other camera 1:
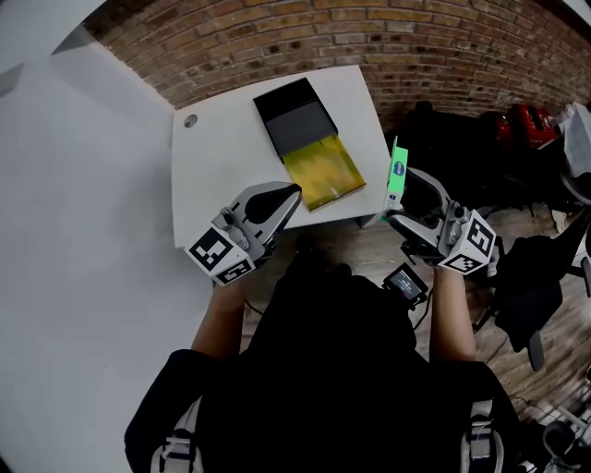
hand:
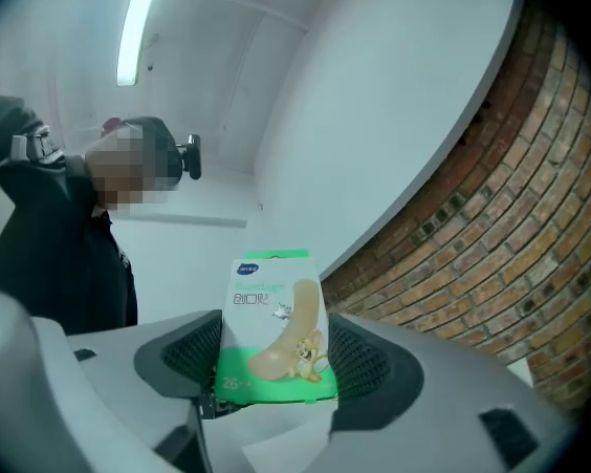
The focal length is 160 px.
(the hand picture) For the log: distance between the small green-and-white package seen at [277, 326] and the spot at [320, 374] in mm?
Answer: 39 mm
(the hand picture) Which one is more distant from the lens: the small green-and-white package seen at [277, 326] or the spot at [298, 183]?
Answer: The spot at [298, 183]
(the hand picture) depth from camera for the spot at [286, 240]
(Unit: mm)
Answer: 1119 mm
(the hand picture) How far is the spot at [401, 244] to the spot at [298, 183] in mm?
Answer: 698 mm
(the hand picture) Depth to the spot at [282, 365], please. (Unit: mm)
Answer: 77 mm
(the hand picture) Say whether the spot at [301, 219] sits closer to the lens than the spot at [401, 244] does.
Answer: No
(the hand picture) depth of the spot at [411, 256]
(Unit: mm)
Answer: 552 mm
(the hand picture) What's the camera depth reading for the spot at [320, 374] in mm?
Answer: 74 mm
